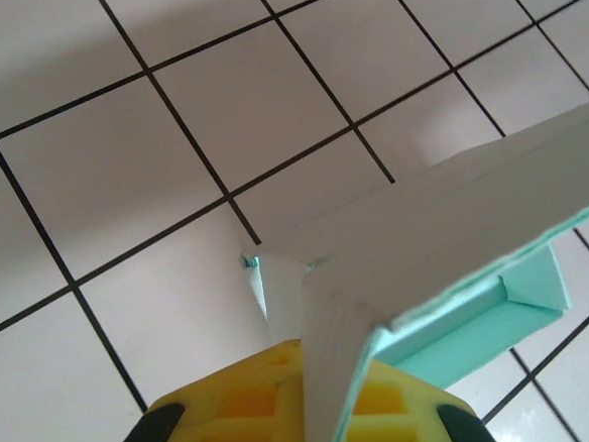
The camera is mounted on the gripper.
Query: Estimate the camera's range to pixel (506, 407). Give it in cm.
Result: around 24.5 cm
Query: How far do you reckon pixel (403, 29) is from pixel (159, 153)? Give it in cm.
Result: around 20.7 cm
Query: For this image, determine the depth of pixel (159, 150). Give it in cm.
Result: around 24.8 cm
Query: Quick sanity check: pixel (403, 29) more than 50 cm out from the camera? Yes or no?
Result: no
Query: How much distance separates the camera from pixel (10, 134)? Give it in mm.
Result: around 236 mm
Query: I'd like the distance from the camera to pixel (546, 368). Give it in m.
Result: around 0.256 m
